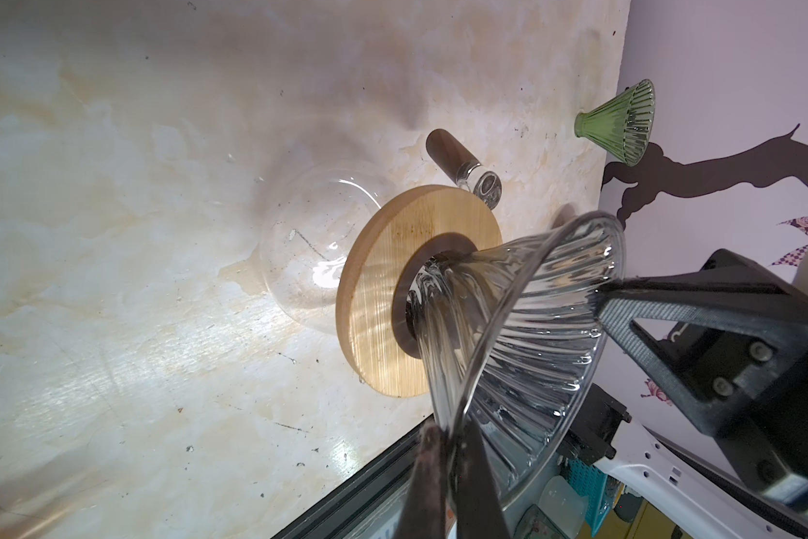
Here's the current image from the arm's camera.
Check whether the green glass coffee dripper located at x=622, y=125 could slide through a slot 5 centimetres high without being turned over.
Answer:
Nope
